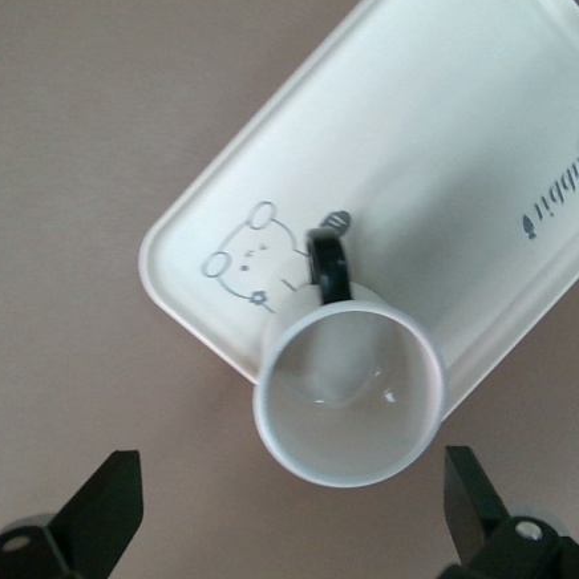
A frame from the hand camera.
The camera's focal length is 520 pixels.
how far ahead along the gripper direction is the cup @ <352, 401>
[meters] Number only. 0.171
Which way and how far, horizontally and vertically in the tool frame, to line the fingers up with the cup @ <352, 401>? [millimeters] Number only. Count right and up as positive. +26, -42
